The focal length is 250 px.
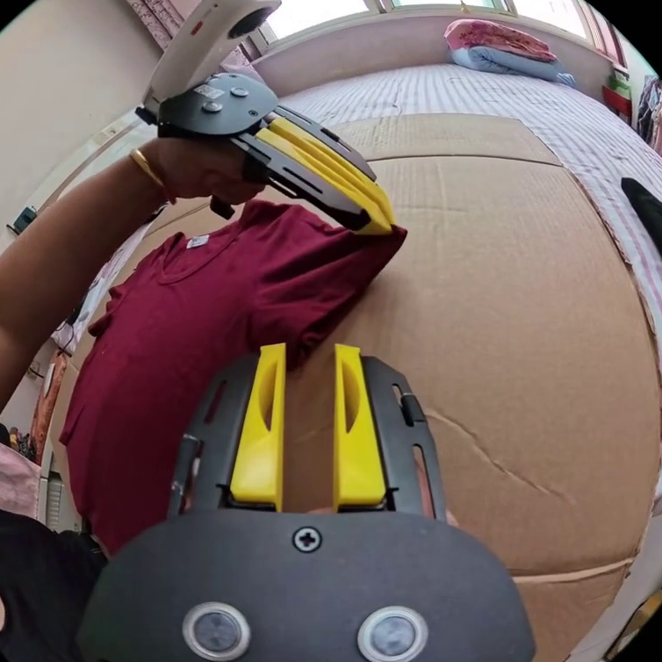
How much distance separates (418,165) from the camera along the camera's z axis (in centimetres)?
35.6

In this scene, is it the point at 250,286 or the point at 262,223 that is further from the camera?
the point at 262,223

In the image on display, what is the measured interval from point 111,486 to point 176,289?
1.156 ft

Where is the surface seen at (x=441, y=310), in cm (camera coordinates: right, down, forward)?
(10.2, -2.0, 21.8)

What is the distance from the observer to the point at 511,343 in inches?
7.13

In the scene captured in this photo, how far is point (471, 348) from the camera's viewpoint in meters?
0.192

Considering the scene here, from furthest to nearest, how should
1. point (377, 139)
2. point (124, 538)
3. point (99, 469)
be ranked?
point (377, 139), point (99, 469), point (124, 538)

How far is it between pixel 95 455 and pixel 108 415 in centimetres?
7.8

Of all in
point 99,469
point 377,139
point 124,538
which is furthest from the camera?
point 377,139

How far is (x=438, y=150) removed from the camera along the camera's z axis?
1.198ft

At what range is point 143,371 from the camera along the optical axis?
1.026ft

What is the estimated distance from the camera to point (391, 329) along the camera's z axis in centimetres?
22.6

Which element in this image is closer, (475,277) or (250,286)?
(475,277)

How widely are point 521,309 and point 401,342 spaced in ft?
0.391

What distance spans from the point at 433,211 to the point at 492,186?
11.1cm

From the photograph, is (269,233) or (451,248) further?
(269,233)

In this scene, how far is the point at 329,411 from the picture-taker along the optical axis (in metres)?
0.203

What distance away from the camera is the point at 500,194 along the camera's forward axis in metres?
0.270

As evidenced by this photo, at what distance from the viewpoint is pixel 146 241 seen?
0.714 meters

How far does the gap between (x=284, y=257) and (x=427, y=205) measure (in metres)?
0.203

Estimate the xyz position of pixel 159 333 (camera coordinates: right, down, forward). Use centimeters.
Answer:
(-28.0, 0.0, 34.5)

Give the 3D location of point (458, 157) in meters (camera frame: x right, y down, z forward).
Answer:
(0.224, -0.296, 0.339)

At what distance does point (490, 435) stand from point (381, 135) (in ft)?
1.936
